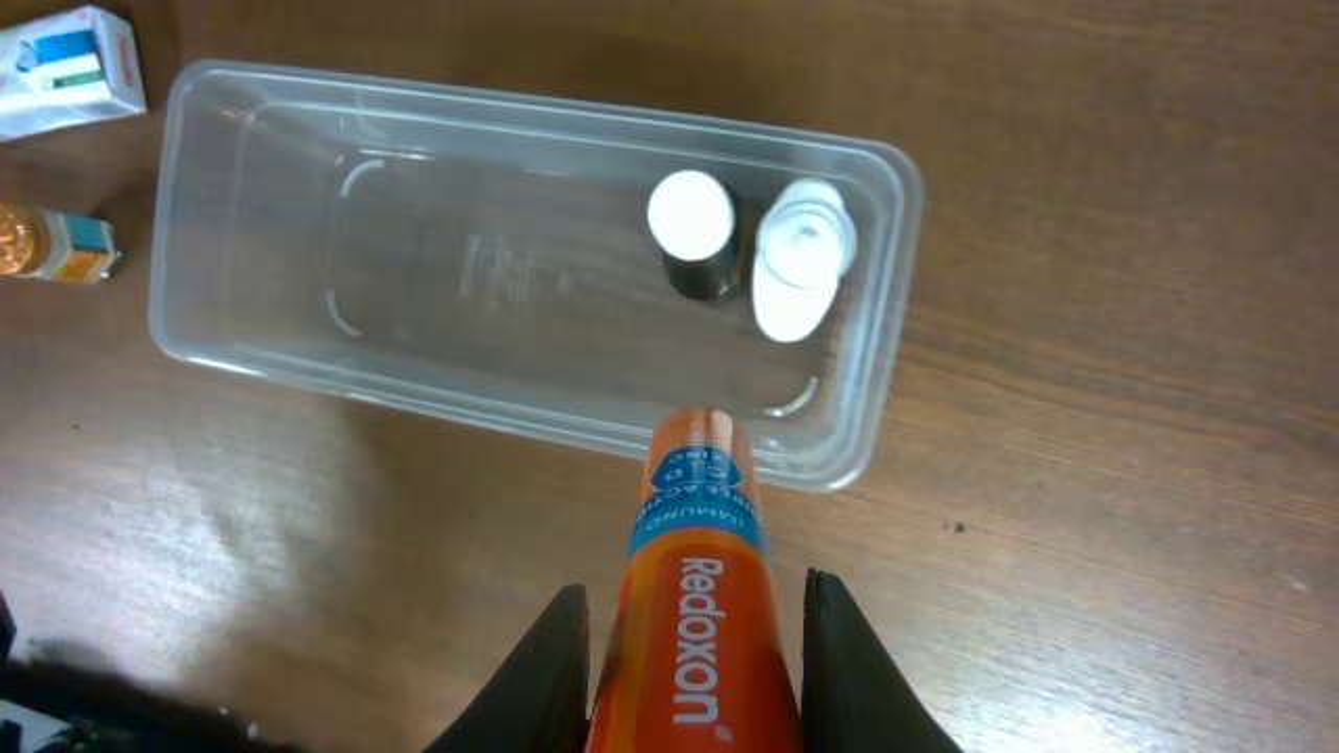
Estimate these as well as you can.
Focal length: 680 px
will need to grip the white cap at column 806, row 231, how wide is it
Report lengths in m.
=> 0.03 m
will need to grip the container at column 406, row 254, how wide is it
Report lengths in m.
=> 0.13 m
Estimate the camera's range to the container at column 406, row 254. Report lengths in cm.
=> 39 cm
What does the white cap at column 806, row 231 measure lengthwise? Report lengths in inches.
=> 2 in
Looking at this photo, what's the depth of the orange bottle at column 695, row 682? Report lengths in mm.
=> 74 mm
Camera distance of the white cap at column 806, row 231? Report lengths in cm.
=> 24 cm
